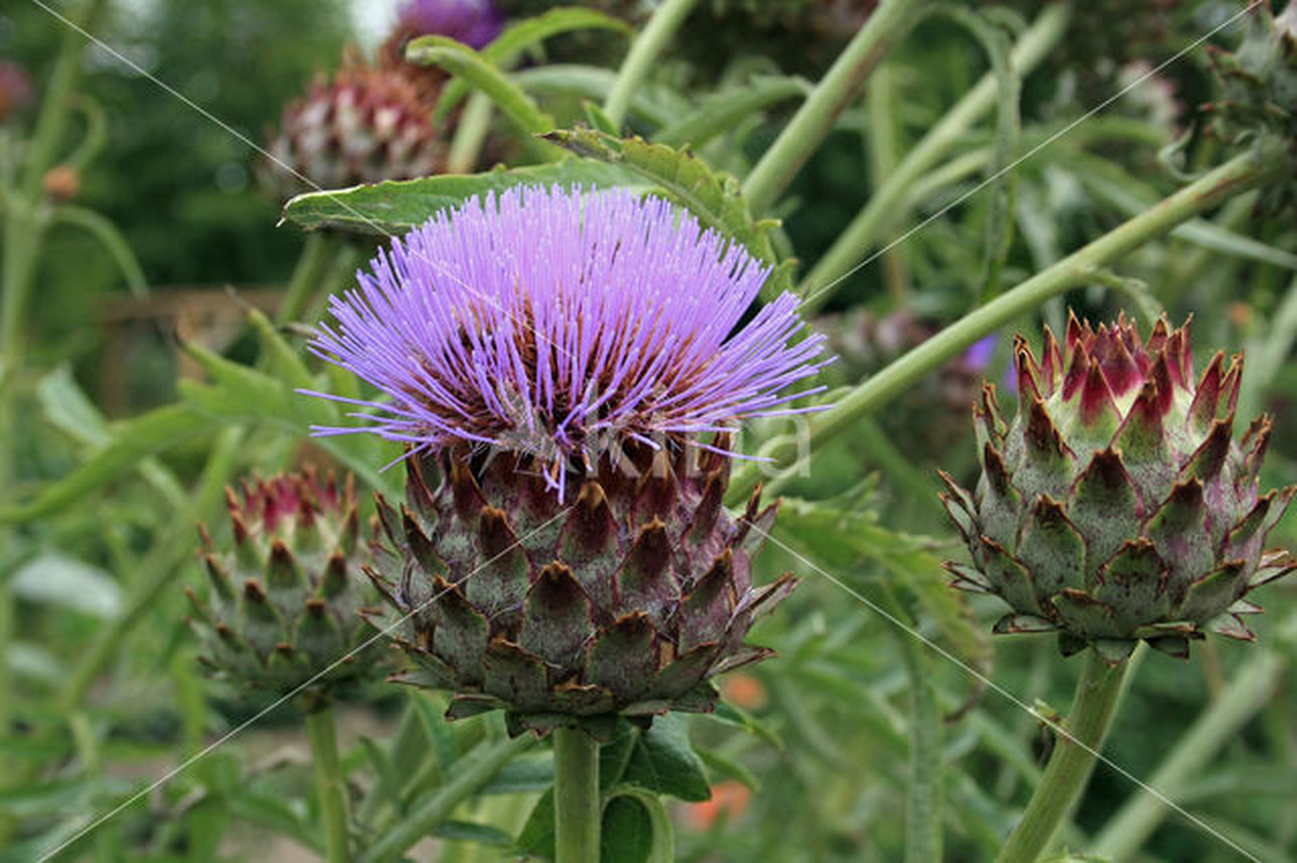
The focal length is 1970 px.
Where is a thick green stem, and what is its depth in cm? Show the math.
Pixel: (1022, 304)
Opposite edges: (730, 483), (1281, 146)
Size in pixels = sqrt((1281 - 730)**2 + (483 - 146)**2) = 646 px
True size ~ 10.8 cm
Distance from the camera = focal length * true size / size in pixels = 1970 * 10.8 / 646 = 32.9 cm
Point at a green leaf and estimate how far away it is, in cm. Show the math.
Pixel: (438, 195)
Opposite edges: (284, 215), (633, 175)
Size in pixels = sqrt((633 - 284)**2 + (215 - 175)**2) = 351 px
True size ~ 5.1 cm
Distance from the camera = focal length * true size / size in pixels = 1970 * 5.1 / 351 = 28.6 cm
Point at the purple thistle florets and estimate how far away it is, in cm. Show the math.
Pixel: (564, 329)
Opposite edges: (321, 329), (819, 337)
Size in pixels = sqrt((819 - 321)**2 + (337 - 329)**2) = 498 px
True size ~ 7.0 cm
Distance from the camera = focal length * true size / size in pixels = 1970 * 7.0 / 498 = 27.7 cm
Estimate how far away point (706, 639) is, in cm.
27.2
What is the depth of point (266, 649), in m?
0.339
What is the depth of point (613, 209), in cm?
28.4
